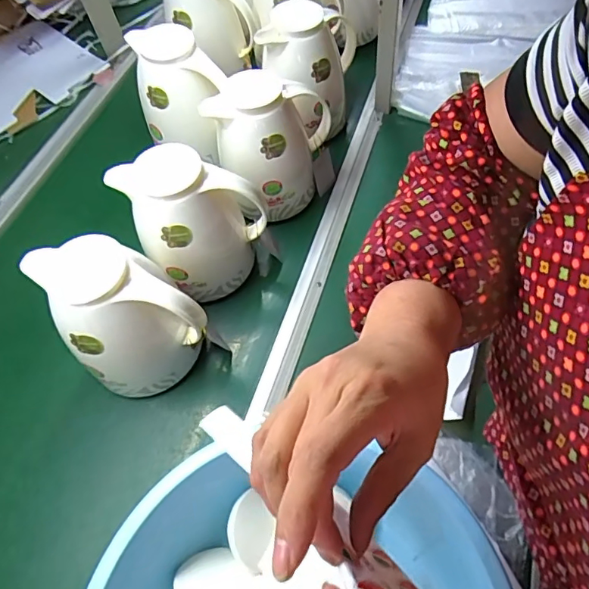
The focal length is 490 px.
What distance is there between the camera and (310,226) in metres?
0.886

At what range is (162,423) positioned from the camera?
0.710 m

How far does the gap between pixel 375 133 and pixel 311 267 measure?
0.369 m

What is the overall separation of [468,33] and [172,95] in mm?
831

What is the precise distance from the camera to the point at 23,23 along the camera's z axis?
4.351 feet

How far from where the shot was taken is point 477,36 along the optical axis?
1.182 metres

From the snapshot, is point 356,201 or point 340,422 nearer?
point 340,422

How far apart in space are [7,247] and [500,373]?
29.53 inches

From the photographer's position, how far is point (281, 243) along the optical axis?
0.845 meters

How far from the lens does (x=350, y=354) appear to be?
0.264m

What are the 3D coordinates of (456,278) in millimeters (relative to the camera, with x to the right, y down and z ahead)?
(108, -11, 317)

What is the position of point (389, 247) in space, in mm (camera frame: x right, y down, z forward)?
(66, -33, 332)

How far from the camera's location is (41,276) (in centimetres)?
59.3

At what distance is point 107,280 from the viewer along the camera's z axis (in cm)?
58.5

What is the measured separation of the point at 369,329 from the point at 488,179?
0.488 ft

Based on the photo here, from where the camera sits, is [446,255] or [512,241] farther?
[512,241]

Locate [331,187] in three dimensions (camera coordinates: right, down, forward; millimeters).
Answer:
(72, -202, 907)

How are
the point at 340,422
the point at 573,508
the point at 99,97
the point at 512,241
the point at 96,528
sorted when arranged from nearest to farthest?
the point at 340,422 < the point at 573,508 < the point at 512,241 < the point at 96,528 < the point at 99,97

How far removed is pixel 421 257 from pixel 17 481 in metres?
0.627

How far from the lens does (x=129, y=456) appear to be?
69.3cm

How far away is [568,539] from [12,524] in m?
0.627

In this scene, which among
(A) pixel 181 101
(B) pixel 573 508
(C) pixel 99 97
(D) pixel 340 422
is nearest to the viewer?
(D) pixel 340 422

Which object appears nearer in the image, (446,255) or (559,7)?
(446,255)
